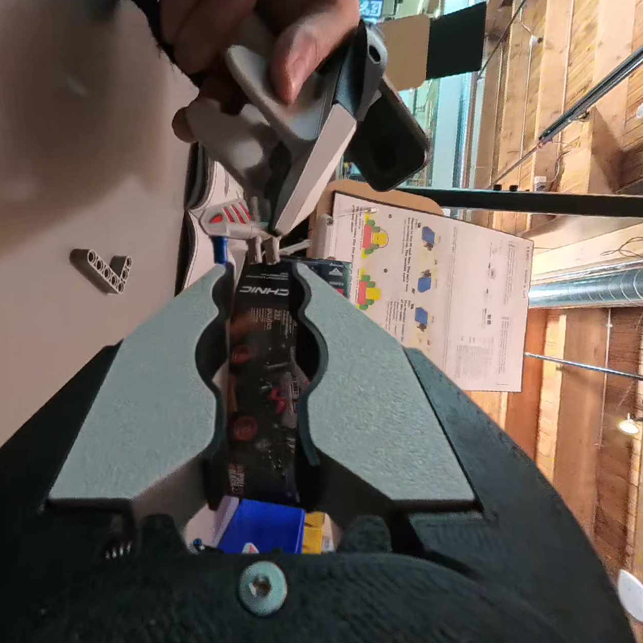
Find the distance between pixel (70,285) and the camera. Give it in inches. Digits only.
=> 7.0
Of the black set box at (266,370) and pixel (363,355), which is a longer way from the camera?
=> black set box at (266,370)
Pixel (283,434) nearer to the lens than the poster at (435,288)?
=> yes
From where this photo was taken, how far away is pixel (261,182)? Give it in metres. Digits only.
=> 0.177
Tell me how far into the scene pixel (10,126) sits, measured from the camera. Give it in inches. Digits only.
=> 5.2
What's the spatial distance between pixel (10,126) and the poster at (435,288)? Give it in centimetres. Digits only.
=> 64.4
